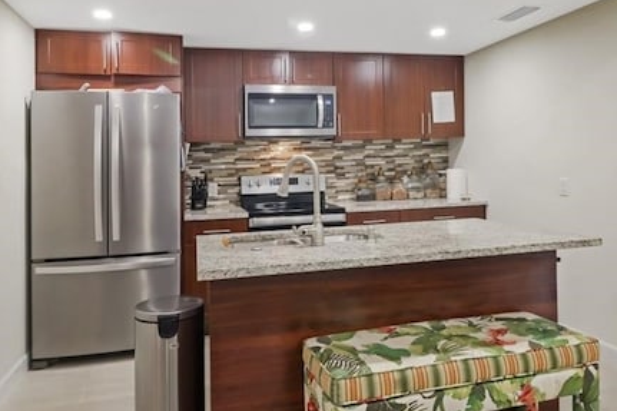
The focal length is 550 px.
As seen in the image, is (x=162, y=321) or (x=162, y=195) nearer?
(x=162, y=321)

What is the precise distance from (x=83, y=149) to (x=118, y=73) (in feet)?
2.21

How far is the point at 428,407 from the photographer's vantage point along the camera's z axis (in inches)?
72.2

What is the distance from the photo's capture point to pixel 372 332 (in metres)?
2.13

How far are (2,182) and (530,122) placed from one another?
3.54 meters

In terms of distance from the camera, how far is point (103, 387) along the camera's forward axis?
3306 mm

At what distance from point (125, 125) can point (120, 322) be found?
1315 millimetres

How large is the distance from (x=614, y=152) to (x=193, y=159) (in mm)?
3253

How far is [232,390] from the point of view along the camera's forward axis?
6.97ft

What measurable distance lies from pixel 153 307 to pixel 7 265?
1.34 m

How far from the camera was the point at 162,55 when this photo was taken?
4064 mm

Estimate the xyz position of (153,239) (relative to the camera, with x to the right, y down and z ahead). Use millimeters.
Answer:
(-1046, 233, 3844)

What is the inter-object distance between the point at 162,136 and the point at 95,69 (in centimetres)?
71

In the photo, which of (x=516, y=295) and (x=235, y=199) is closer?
(x=516, y=295)

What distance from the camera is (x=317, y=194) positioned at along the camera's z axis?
7.98 feet

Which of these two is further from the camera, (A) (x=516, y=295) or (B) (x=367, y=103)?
(B) (x=367, y=103)

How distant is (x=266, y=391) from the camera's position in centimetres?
216

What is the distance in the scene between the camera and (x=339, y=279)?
7.33ft

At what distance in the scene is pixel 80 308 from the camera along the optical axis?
371 cm

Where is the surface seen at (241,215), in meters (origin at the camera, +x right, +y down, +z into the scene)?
(-0.50, 0.07, 4.22)

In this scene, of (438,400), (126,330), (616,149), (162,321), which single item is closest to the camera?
(438,400)

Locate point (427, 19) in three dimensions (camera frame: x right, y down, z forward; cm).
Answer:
(82, -128, 369)

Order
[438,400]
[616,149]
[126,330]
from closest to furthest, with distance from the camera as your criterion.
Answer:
[438,400], [616,149], [126,330]
